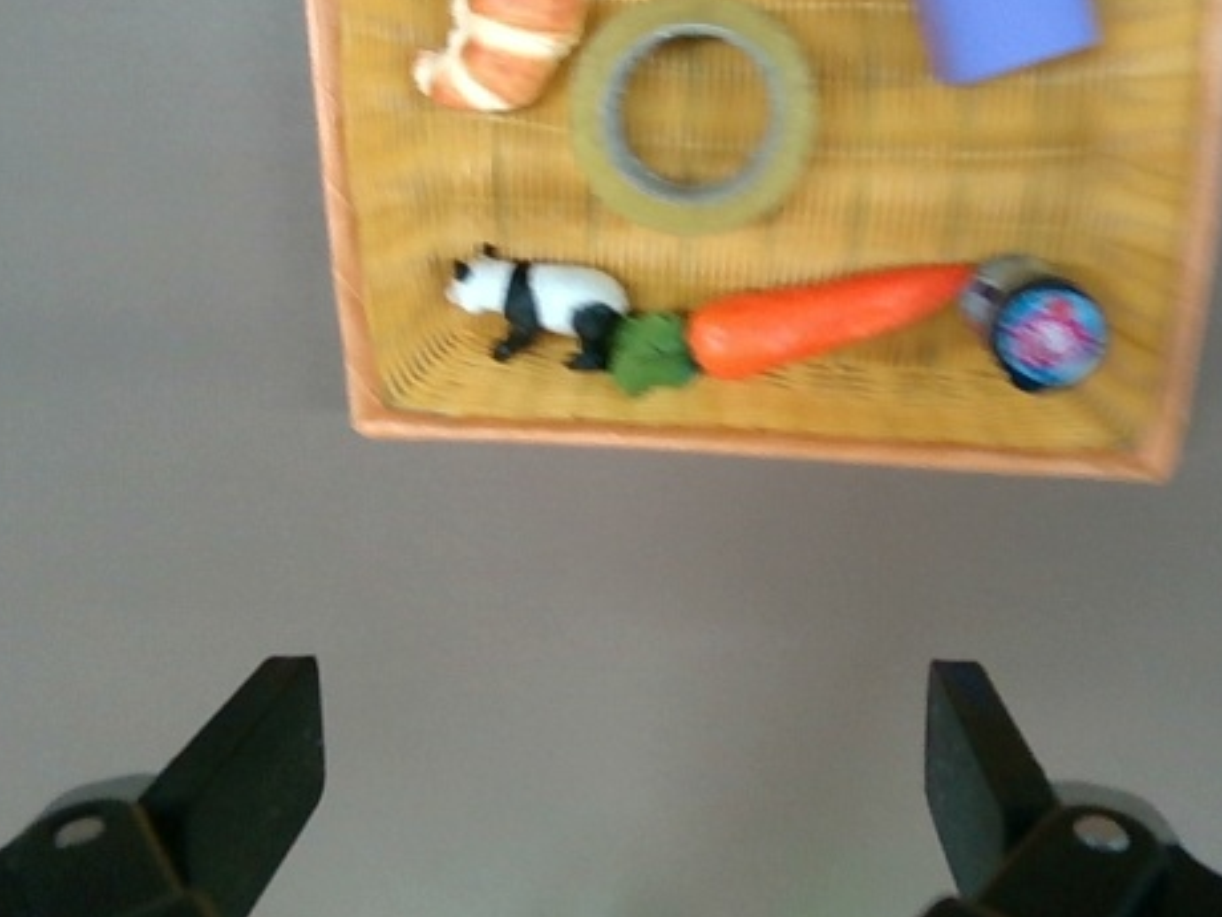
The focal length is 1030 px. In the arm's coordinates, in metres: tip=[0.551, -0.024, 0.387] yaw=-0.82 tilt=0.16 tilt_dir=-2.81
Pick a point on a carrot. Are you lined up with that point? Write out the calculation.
Carrot: pixel (753, 333)
Spot straight below the gripper: (714, 284)
Error right in the picture ≈ 0.020 m
Error up in the picture ≈ -0.020 m
Picture right, in the arm's axes = (cos(yaw), sin(yaw)) = (cos(-0.82), sin(-0.82)) = (0.682, -0.731)
Picture up, in the arm's axes = (-sin(yaw), cos(yaw)) = (0.731, 0.682)
Move = error right × picture right + error up × picture up = 0.020 × (0.682, -0.731) + (-0.020) × (0.731, 0.682) = (-0.001, -0.028) m
Goal = tip + move = (0.551, -0.024) + (-0.001, -0.028) = (0.550, -0.052) m
Distance to move = √((-0.001)² + (-0.028)²) = 0.028 m
Lined up (within 0.02 m)? 0.028 ≥ 0.02, so no
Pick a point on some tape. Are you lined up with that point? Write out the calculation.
Tape: pixel (660, 203)
Spot straight below the gripper: (714, 284)
Error right in the picture ≈ -0.023 m
Error up in the picture ≈ 0.047 m
Picture right, in the arm's axes = (cos(yaw), sin(yaw)) = (cos(-0.82), sin(-0.82)) = (0.682, -0.731)
Picture up, in the arm's axes = (-sin(yaw), cos(yaw)) = (0.731, 0.682)
Move = error right × picture right + error up × picture up = -0.023 × (0.682, -0.731) + 0.047 × (0.731, 0.682) = (0.019, 0.049) m
Goal = tip + move = (0.551, -0.024) + (0.019, 0.049) = (0.570, 0.025) m
Distance to move = √(0.019² + 0.049²) = 0.053 m
Lined up (within 0.02 m)? 0.053 ≥ 0.02, so no
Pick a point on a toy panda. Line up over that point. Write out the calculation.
Toy panda: pixel (577, 301)
Spot straight below the gripper: (714, 284)
Error right in the picture ≈ -0.066 m
Error up in the picture ≈ -0.002 m
Picture right, in the arm's axes = (cos(yaw), sin(yaw)) = (cos(-0.82), sin(-0.82)) = (0.682, -0.731)
Picture up, in the arm's axes = (-sin(yaw), cos(yaw)) = (0.731, 0.682)
Move = error right × picture right + error up × picture up = -0.066 × (0.682, -0.731) + (-0.002) × (0.731, 0.682) = (-0.046, 0.047) m
Goal = tip + move = (0.551, -0.024) + (-0.046, 0.047) = (0.505, 0.023) m
Distance to move = √((-0.046)² + 0.047²) = 0.066 m
Lined up before the move (within 0.02 m)? 0.066 ≥ 0.02, so no
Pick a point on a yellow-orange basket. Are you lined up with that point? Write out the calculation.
Yellow-orange basket: pixel (1085, 160)
Spot straight below the gripper: (714, 284)
Error right in the picture ≈ 0.183 m
Error up in the picture ≈ 0.062 m
Picture right, in the arm's axes = (cos(yaw), sin(yaw)) = (cos(-0.82), sin(-0.82)) = (0.682, -0.731)
Picture up, in the arm's axes = (-sin(yaw), cos(yaw)) = (0.731, 0.682)
Move = error right × picture right + error up × picture up = 0.183 × (0.682, -0.731) + 0.062 × (0.731, 0.682) = (0.170, -0.091) m
Goal = tip + move = (0.551, -0.024) + (0.170, -0.091) = (0.721, -0.115) m
Distance to move = √(0.170² + (-0.091)²) = 0.193 m
Lined up (within 0.02 m)? 0.193 ≥ 0.02, so no
